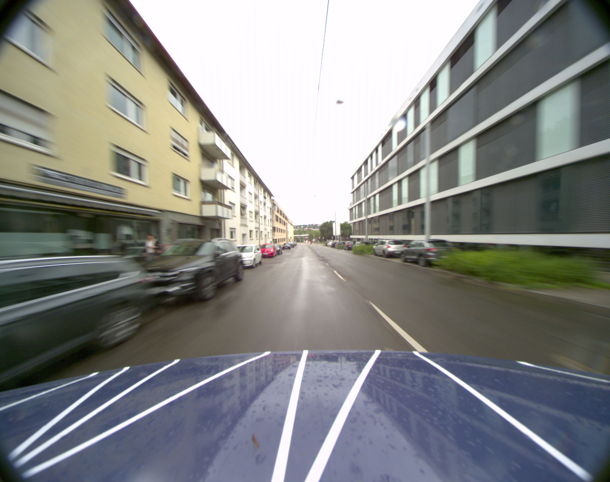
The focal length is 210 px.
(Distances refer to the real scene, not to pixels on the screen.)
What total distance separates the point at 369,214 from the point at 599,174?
97.1 feet

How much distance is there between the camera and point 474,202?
14.8 meters

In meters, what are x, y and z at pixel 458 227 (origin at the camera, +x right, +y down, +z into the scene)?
(11.76, -1.18, 16.53)

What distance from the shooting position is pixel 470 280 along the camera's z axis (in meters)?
8.54

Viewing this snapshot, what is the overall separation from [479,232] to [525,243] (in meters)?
3.44

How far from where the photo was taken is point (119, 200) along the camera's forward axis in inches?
353

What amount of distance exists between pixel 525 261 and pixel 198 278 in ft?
36.2

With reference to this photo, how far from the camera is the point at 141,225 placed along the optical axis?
40.6 ft

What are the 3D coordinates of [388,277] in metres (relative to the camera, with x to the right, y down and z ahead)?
(3.60, 1.50, 9.36)

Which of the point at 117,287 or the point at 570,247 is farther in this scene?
the point at 570,247

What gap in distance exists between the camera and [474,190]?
14.5 meters

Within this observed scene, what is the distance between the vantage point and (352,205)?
2007 inches

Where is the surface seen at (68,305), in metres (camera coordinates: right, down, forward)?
(-3.11, 0.81, 2.80)

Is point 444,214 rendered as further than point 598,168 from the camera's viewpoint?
Yes

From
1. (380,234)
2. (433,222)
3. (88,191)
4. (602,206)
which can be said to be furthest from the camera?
(380,234)

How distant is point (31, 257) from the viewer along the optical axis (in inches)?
237

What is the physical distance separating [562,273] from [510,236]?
5606 millimetres

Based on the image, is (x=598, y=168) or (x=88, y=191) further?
(x=598, y=168)

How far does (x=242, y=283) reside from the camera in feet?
29.4

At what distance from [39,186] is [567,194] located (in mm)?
19739

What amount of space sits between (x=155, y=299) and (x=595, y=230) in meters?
15.7

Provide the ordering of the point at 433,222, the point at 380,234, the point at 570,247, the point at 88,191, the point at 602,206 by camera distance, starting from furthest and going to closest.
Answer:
the point at 380,234 > the point at 433,222 > the point at 570,247 > the point at 602,206 > the point at 88,191

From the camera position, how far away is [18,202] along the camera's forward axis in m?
5.85
